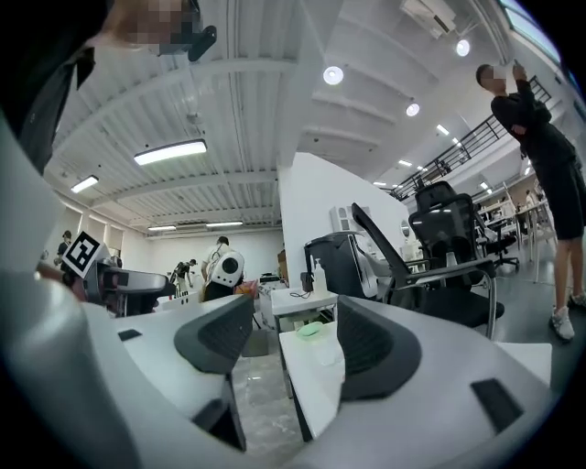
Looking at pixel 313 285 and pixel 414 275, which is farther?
pixel 313 285

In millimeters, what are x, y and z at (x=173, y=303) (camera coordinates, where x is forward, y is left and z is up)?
(1830, 2149, -1306)

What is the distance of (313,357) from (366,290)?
130.6 centimetres

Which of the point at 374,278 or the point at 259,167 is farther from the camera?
the point at 259,167

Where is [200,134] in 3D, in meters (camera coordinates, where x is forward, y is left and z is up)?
(1.488, 1.303, 1.347)

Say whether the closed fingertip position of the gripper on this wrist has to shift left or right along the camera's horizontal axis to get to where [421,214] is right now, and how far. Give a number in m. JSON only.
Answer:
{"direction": "right", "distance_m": 0.974}

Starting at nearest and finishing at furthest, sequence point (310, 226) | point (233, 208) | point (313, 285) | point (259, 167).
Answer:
1. point (313, 285)
2. point (259, 167)
3. point (310, 226)
4. point (233, 208)

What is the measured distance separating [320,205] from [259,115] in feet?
6.830

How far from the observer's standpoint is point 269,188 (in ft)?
10.481

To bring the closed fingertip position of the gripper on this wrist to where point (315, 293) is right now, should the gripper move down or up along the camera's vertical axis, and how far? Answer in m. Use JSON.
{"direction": "down", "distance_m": 0.457}

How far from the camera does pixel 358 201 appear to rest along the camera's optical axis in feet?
10.771

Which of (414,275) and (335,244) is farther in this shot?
(335,244)

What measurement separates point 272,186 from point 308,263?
2.103 meters

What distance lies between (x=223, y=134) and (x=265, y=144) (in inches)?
24.99

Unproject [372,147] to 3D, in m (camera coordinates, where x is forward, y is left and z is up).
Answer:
(5.773, -3.885, 4.114)

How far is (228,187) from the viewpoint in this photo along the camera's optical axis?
271.6cm

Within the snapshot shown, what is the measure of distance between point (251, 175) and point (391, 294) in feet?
8.899

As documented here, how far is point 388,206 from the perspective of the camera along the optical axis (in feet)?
11.501

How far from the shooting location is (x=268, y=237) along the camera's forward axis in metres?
4.839

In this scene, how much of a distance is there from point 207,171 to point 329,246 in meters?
2.546

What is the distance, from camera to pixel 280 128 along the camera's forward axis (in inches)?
63.33

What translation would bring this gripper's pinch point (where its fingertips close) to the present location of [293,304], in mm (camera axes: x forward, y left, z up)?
(741, -2, -435)

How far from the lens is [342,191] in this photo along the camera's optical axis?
10.755ft

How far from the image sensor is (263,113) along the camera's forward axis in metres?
1.420

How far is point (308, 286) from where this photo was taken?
1.283 m

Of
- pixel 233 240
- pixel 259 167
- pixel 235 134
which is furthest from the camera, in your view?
pixel 233 240

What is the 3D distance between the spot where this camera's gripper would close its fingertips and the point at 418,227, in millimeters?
1264
